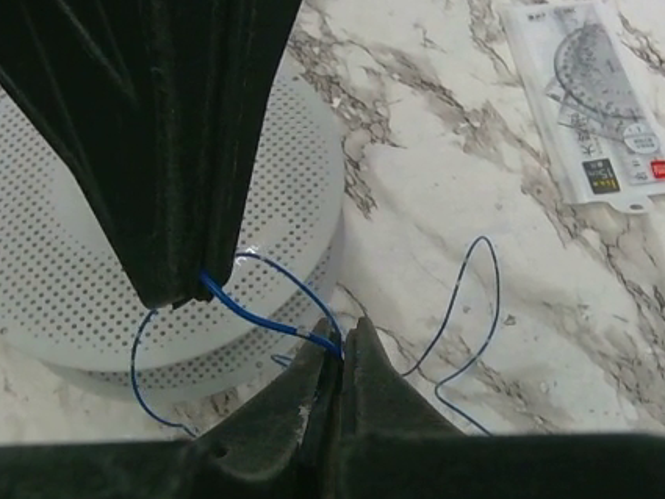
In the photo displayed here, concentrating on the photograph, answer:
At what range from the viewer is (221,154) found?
9.9 cm

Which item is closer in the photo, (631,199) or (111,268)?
(111,268)

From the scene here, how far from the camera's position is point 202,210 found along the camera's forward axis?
0.102 m

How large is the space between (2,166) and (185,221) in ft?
0.858

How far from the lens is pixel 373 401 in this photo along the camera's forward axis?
0.090 metres

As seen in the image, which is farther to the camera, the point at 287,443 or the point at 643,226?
the point at 643,226

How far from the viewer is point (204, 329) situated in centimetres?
27.7

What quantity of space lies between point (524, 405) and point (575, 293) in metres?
0.076

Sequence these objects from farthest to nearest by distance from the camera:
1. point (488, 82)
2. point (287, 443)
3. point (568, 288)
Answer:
point (488, 82) > point (568, 288) > point (287, 443)

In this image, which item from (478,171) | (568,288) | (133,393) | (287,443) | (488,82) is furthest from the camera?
(488,82)

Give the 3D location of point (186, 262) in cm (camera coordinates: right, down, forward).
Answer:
(-2.4, 0.2, 10.5)

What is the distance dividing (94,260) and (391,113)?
0.215m

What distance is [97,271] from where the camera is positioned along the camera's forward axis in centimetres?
29.1

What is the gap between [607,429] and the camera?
0.316m

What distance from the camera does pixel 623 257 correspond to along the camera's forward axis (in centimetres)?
36.1

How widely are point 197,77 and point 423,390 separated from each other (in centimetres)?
26.8

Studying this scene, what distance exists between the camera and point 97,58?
3.76 inches

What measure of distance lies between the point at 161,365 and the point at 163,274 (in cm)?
17.7

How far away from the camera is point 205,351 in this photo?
0.273m

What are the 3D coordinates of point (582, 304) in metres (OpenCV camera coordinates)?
(0.146, 0.032, 0.348)

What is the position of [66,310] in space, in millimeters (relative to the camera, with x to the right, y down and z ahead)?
(-119, 27, 282)

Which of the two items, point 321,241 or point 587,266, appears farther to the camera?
point 587,266

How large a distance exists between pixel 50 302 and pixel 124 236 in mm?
199
